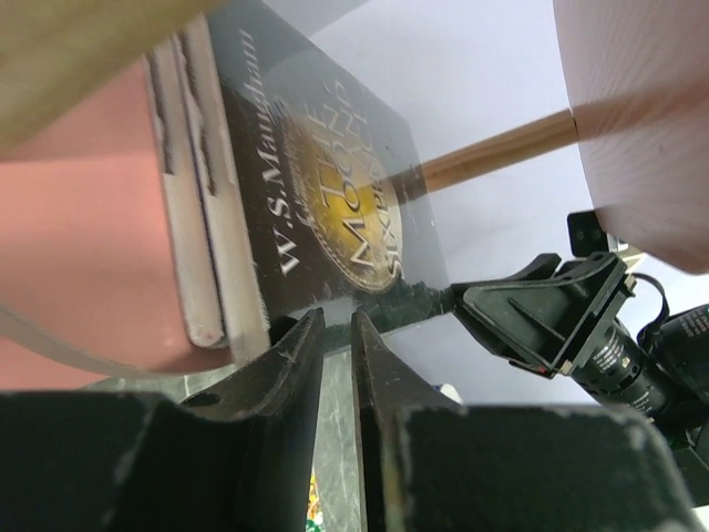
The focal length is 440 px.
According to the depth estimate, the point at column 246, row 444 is 4.9 centimeters from the camera.
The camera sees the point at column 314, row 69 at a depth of 21.6 centimeters.
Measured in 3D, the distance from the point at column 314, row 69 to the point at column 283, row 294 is 12.8 centimeters.
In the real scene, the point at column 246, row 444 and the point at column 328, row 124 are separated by 18.5 centimeters, point to point.
